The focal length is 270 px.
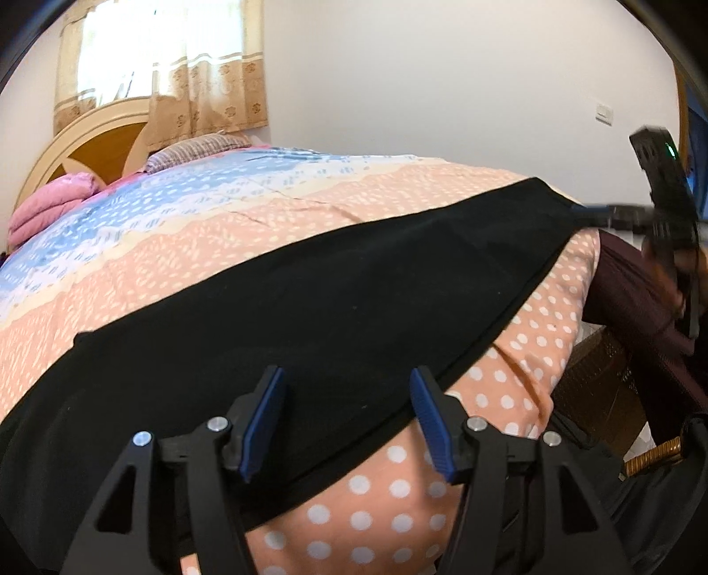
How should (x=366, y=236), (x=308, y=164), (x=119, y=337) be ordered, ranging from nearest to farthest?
(x=119, y=337)
(x=366, y=236)
(x=308, y=164)

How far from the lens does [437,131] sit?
3.323 feet

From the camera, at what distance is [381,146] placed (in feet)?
4.02

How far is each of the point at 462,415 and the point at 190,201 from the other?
0.53 m

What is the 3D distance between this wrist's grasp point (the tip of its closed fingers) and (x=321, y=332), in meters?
0.03

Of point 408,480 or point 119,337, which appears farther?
point 119,337

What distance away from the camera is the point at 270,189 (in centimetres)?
43.4

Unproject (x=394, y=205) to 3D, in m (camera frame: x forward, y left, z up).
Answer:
(0.317, -0.060, 0.120)

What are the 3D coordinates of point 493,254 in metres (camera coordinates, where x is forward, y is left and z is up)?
(0.213, -0.131, 0.042)

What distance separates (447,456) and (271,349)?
10.4 centimetres

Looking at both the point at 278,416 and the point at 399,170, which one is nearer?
the point at 278,416

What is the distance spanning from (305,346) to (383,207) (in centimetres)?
22.6

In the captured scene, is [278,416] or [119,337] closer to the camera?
[278,416]

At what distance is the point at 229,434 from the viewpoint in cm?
7.1

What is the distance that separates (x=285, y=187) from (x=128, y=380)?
40.7cm

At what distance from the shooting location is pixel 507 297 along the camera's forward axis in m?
0.18

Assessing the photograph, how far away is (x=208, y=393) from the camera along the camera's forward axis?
117 mm

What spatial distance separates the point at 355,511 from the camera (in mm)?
84

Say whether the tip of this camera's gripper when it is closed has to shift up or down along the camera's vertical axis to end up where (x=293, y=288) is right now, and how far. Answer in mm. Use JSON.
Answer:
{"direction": "up", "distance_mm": 44}

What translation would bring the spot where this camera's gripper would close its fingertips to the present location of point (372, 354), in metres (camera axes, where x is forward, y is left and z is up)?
(0.009, -0.014, 0.007)

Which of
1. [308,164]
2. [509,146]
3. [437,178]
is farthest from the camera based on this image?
[509,146]

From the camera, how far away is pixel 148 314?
15.6 cm

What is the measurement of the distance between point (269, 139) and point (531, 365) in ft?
6.12

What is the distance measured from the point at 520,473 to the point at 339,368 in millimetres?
96

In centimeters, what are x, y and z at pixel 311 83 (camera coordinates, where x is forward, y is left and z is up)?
(124.7, 21.5, 133.7)

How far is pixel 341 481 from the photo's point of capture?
0.311 feet

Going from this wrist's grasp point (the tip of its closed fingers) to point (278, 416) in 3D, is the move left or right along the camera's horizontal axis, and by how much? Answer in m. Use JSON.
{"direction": "left", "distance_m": 0.028}
